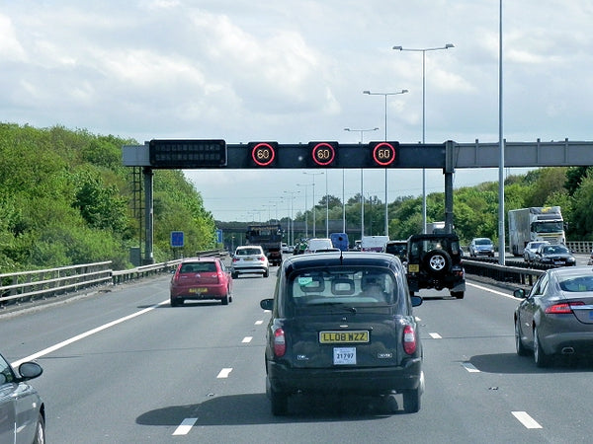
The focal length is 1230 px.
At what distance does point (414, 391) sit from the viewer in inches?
501

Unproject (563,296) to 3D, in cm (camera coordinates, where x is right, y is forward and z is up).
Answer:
(364, 1675, -102)

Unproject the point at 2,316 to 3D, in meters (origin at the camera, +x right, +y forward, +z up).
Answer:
(-7.69, 32.12, -2.47)

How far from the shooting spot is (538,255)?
68.3 m

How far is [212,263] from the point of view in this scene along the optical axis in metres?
36.6

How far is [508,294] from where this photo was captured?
4078 cm

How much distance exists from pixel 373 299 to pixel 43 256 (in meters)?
65.4

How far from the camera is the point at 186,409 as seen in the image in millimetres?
13516

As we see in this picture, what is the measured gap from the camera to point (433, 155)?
62250 millimetres

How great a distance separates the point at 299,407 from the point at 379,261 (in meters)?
1.91

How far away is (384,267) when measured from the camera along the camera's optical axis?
509 inches

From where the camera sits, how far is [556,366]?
57.2ft

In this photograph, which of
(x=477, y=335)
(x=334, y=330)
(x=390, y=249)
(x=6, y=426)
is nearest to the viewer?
(x=6, y=426)

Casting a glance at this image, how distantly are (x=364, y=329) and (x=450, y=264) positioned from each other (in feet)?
83.7

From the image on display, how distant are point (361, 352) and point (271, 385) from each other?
101 centimetres

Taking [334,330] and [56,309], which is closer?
[334,330]

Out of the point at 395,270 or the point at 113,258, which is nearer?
the point at 395,270

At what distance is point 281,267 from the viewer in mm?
13391

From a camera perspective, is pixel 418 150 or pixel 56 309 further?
pixel 418 150

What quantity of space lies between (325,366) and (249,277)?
5188 centimetres

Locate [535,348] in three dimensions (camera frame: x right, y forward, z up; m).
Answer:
(3.37, 17.34, -1.79)

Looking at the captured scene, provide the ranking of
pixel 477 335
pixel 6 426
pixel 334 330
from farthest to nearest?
pixel 477 335 → pixel 334 330 → pixel 6 426

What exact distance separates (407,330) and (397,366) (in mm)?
393
